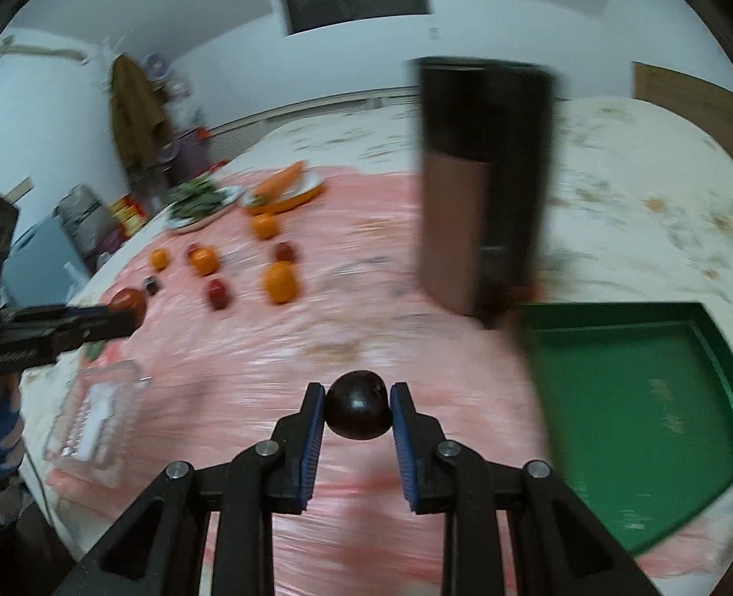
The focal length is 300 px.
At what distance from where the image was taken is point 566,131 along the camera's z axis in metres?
0.679

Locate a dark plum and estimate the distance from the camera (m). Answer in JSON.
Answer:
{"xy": [358, 410], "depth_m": 0.111}

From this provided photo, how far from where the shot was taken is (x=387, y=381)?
9.00 inches

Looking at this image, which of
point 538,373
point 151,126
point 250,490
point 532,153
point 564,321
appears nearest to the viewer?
point 250,490

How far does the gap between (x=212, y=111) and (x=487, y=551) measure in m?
2.530

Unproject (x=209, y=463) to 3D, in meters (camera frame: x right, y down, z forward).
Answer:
(-0.116, 0.122, 0.176)

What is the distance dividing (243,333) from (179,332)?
0.097 metres

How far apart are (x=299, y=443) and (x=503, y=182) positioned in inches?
8.05

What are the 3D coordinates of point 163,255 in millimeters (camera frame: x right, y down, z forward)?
(-343, -77, 422)

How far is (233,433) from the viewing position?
197 mm

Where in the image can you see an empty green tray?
(659,405)

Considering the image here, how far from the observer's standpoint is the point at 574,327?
23.9 cm

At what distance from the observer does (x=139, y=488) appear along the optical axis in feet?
0.511

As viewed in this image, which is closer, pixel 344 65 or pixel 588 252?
pixel 588 252

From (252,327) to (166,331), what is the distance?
5.14 inches

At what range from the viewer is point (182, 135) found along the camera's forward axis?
5.393 ft

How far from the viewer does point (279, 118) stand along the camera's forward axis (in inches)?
70.44

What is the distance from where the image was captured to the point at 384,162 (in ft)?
2.007

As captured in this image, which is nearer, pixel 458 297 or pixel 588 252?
pixel 458 297
